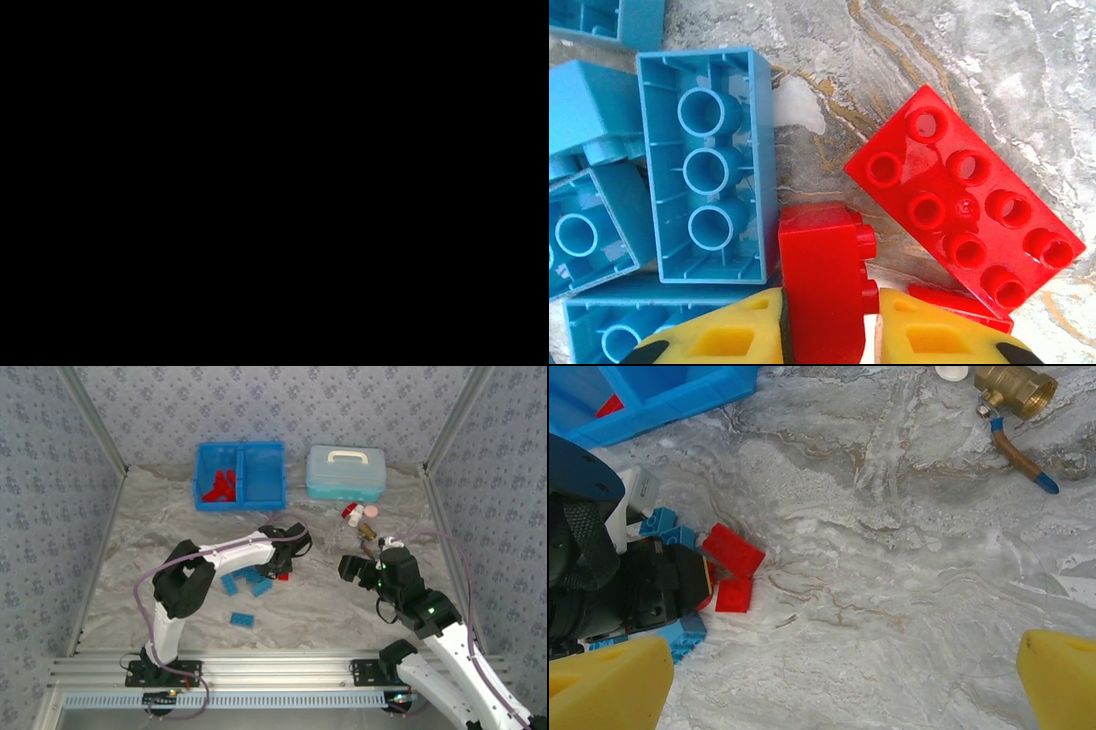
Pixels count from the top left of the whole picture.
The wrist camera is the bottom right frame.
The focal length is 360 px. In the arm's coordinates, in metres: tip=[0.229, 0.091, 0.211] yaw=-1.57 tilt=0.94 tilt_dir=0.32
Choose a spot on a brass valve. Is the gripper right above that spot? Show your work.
Brass valve: pixel (1014, 384)
Where the gripper would land: (951, 666)
Gap right in the picture: about 0.084 m
Gap up in the picture: about 0.206 m
Picture right, in the arm's axes = (cos(yaw), sin(yaw)) = (cos(-1.57), sin(-1.57)) = (0.001, -1.000)
Picture up, in the arm's axes = (-sin(yaw), cos(yaw)) = (1.000, 0.001)
Move = gap right * picture right + gap up * picture up = 0.084 * (0.001, -1.000) + 0.206 * (1.000, 0.001) = (0.206, -0.084) m
Goal = tip + move = (0.229, 0.091) + (0.206, -0.084) = (0.435, 0.007) m
Length of the move = sqrt(0.206^2 + (-0.084)^2) = 0.222 m
Lined up (within 0.02 m)? 0.222 >= 0.02, so no
